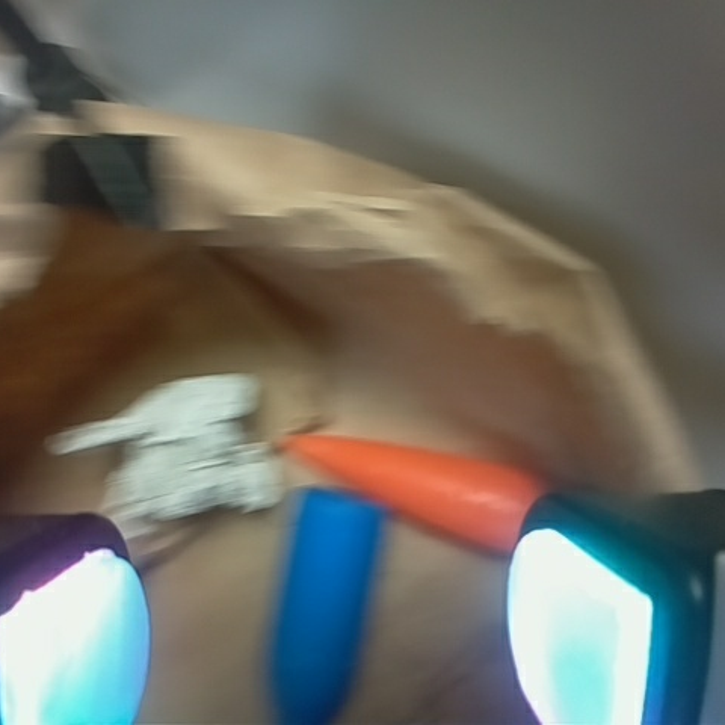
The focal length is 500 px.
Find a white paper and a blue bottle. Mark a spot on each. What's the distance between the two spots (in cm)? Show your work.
White paper: pixel (188, 444), depth ~ 17.7 cm
Blue bottle: pixel (325, 598), depth ~ 16.8 cm
Gap across the image ~ 7.0 cm
Depth gap = 17.7 - 16.8 = 0.9 cm
Straight-line distance = sqrt(gap across the image**2 + depth gap**2) = sqrt(7.0**2 + 0.9**2) = 7.1 cm
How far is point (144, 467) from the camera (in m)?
0.177
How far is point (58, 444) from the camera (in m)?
0.222
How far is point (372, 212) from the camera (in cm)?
11.6
